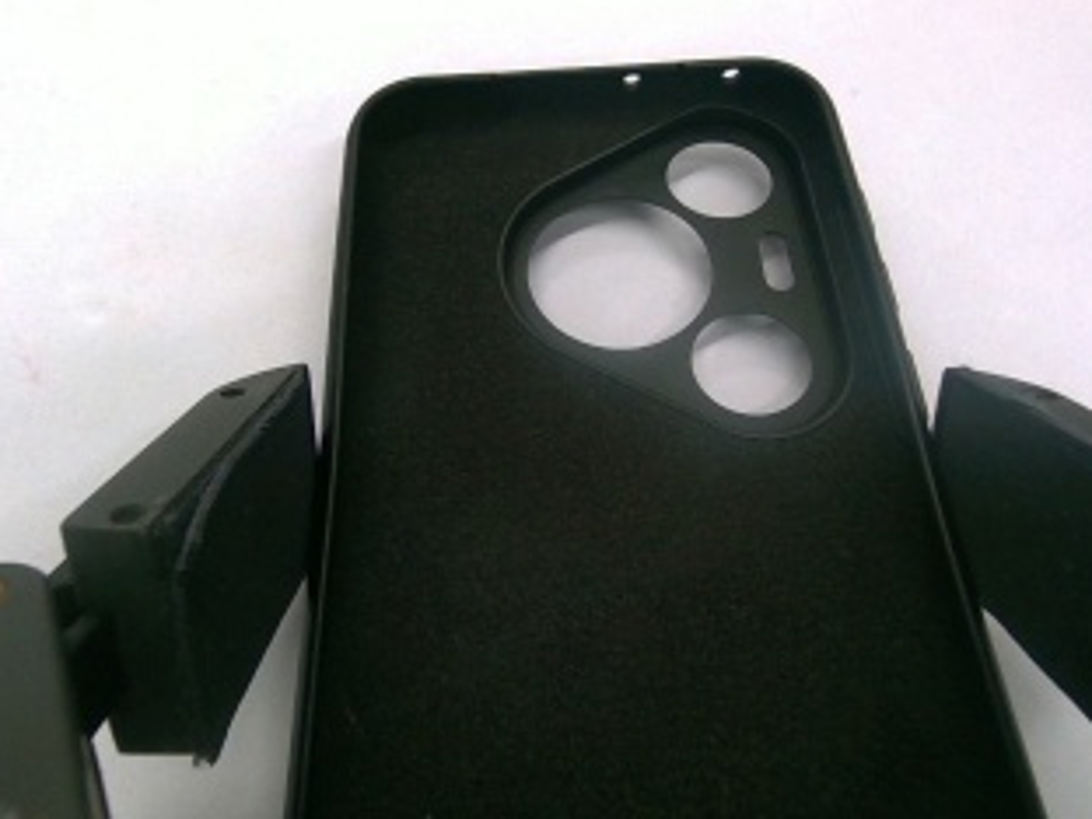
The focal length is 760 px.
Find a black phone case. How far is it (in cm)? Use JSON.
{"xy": [649, 617], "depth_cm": 8.6}
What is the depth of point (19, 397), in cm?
11.6
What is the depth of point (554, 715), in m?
0.080
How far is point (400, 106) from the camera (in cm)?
12.0
